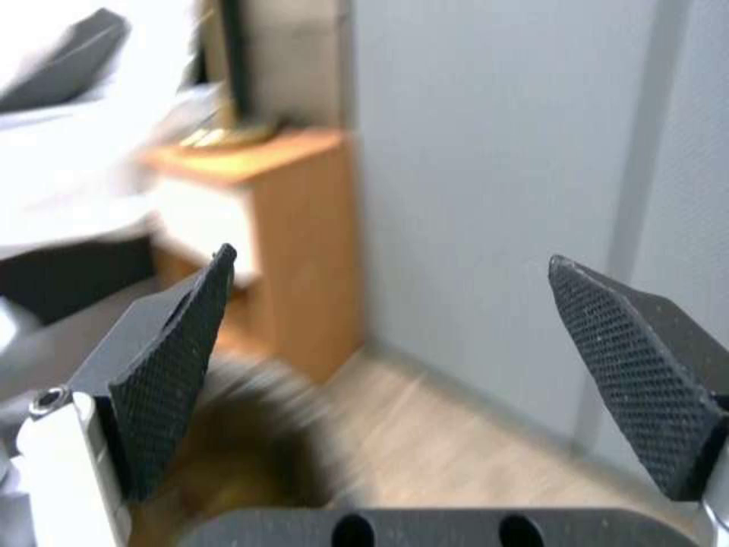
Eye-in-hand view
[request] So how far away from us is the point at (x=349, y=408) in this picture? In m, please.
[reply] 0.868 m
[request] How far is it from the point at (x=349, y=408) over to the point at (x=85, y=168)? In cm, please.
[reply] 70.2 cm
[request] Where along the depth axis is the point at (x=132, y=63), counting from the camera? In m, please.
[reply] 0.888 m
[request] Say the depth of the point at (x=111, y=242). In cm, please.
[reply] 87.6 cm
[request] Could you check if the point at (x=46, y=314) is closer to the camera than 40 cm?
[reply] nope
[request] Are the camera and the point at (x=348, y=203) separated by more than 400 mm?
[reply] yep
